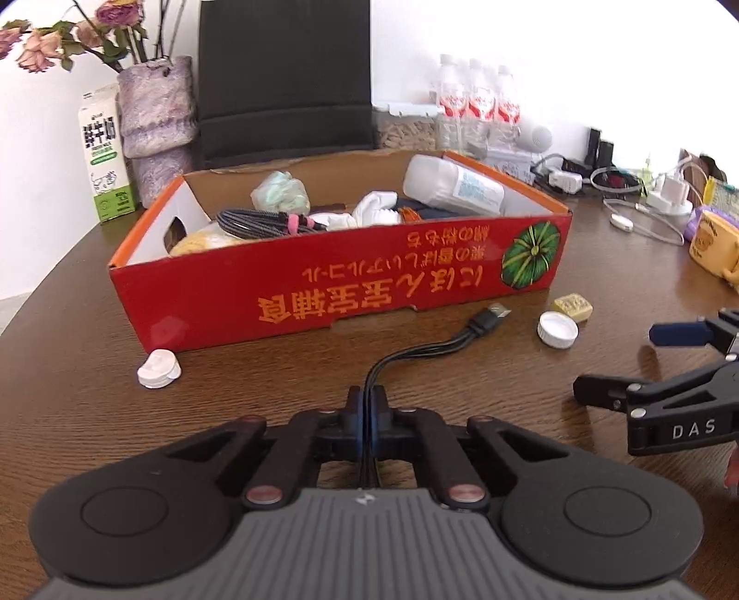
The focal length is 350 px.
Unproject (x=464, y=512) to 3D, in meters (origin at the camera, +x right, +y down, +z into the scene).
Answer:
(0.018, 0.038, 0.054)

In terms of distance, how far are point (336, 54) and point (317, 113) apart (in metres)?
0.096

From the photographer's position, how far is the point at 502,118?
545 mm

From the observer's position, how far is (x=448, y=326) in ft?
0.762

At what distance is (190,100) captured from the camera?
1.336ft

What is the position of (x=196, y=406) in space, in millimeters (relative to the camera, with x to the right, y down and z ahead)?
(-97, 56, 174)

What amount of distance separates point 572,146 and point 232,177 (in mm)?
745

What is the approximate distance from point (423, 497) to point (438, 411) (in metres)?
0.123

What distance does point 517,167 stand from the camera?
1.684ft

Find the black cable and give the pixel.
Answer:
(483, 321)

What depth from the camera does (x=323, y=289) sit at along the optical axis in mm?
209

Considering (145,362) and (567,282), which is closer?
(145,362)

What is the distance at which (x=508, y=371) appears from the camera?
19.8 centimetres

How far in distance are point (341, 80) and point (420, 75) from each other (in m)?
0.200

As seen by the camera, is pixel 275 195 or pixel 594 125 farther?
pixel 594 125

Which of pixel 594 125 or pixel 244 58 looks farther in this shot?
pixel 594 125

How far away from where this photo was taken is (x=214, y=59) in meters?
0.361

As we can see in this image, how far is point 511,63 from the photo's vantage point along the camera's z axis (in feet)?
1.707
